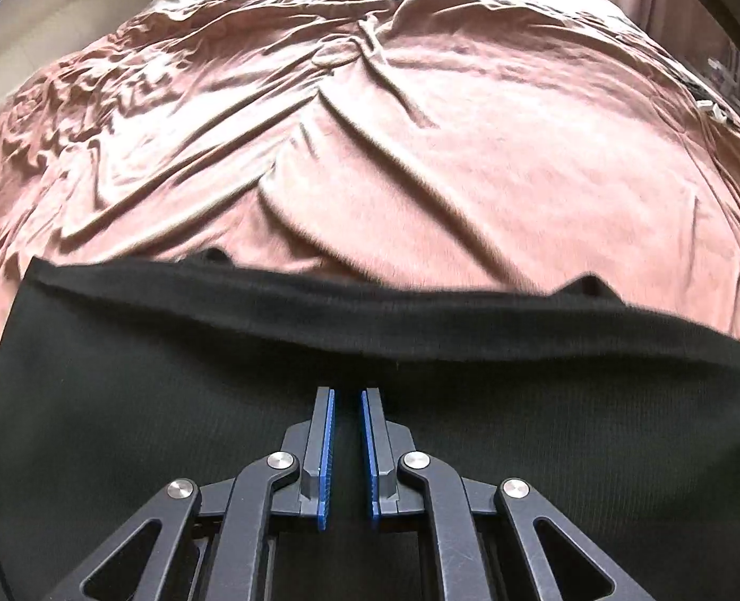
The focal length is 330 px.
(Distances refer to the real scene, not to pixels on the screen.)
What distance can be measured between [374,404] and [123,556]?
8.7cm

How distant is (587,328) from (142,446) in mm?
189

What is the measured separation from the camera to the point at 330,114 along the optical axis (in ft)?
0.61

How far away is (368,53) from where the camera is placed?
218mm

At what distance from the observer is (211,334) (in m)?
0.13

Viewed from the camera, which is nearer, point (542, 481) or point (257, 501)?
point (257, 501)

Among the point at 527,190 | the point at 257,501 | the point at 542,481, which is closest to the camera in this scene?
the point at 257,501

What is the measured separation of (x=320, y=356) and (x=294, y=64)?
24.4 cm

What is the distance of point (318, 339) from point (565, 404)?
9.9 centimetres

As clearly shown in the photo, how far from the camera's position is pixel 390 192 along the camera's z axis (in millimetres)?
156

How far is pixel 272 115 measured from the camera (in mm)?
194

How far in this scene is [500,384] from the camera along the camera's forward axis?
0.386 feet

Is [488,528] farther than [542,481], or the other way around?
[542,481]

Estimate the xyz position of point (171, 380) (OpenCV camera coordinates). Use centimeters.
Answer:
(-8.6, 3.4, 12.5)

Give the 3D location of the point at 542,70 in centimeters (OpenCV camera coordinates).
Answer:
(14.1, -18.5, 19.7)

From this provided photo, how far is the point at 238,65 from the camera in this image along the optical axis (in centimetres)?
24.1

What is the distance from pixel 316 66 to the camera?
0.22m

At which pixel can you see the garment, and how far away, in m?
(191, 408), 0.120 m
